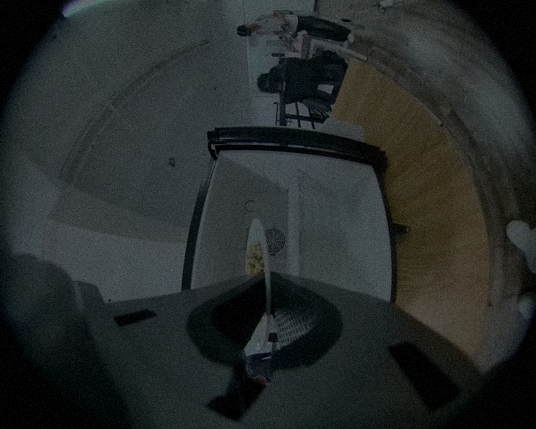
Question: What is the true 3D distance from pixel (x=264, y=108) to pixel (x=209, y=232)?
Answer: 5.069 meters

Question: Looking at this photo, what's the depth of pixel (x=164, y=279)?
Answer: 2.125 meters

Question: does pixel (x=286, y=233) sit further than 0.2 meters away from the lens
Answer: yes

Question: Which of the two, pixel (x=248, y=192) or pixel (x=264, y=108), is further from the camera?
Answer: pixel (x=264, y=108)

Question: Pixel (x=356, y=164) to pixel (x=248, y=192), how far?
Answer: 0.348 meters

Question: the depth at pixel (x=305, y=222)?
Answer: 0.423 meters

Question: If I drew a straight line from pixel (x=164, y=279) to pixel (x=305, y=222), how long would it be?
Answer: 3.272 meters

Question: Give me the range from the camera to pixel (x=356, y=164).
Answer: 0.279 meters

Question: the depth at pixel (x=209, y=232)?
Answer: 0.250 meters

